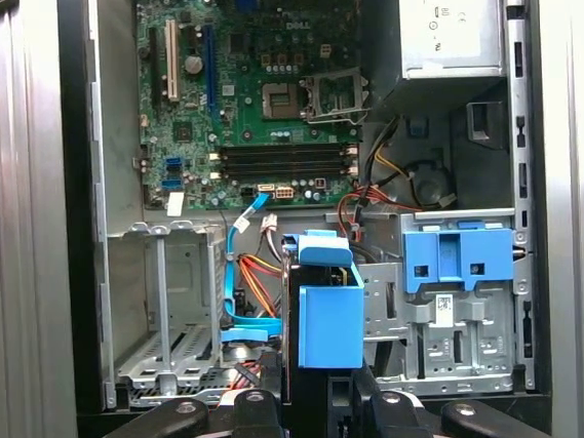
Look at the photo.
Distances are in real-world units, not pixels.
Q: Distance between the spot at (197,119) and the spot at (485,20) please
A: 29.3 cm.
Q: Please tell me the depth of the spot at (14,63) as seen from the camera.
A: 46.0 cm.
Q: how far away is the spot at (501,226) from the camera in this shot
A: 31.1 cm.
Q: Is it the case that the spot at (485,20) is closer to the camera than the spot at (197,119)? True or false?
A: True.
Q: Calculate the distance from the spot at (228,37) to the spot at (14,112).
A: 26.4 cm.
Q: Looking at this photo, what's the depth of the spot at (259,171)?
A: 44.7 cm.
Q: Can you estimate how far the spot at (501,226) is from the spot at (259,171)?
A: 24.6 cm.
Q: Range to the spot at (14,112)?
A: 46.1 cm.
